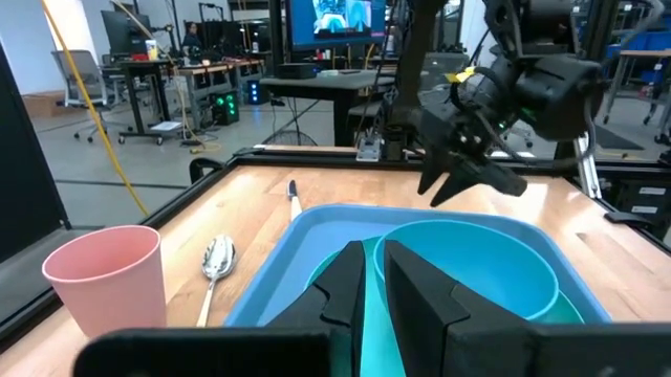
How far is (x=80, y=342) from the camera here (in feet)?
1.072

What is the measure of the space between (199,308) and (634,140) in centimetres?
456.7

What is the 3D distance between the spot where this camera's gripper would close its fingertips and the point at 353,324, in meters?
0.047

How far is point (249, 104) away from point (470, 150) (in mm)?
5720

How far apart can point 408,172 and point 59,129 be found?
5.921 meters

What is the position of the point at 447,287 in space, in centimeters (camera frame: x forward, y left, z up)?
(7.2, -2.3, -2.0)

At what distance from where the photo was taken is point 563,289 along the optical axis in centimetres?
37.6

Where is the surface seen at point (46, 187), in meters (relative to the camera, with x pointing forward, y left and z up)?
(2.428, 2.109, 0.031)

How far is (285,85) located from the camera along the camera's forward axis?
4.195 ft

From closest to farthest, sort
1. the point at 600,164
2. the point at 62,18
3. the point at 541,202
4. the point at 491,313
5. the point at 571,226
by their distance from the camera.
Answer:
the point at 491,313 → the point at 571,226 → the point at 541,202 → the point at 600,164 → the point at 62,18

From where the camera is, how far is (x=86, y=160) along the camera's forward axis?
12.249 feet

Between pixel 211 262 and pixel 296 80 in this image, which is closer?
pixel 211 262

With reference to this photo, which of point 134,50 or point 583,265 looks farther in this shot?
point 134,50

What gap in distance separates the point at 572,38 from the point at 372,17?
1289mm

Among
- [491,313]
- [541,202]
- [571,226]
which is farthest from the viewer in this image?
[541,202]

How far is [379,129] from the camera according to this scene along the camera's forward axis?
743 millimetres

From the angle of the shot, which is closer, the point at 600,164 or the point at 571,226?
the point at 571,226

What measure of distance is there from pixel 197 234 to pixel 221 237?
9.7 cm

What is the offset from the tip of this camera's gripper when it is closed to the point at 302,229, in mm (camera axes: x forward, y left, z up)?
(401, 64, -37)

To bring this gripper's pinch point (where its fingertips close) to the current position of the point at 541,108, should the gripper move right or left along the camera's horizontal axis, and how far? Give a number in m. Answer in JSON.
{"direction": "right", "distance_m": 0.192}

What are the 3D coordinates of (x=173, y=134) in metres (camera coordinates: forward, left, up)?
(4.512, 2.200, 0.771)

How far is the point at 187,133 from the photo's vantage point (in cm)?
450.2

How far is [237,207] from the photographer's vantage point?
0.609 meters

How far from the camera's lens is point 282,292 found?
394mm

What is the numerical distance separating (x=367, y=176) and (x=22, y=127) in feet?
8.817

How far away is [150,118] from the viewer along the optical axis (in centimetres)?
487.4

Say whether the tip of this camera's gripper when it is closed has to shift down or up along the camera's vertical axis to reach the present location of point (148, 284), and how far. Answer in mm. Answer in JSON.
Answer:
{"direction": "down", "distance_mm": 57}
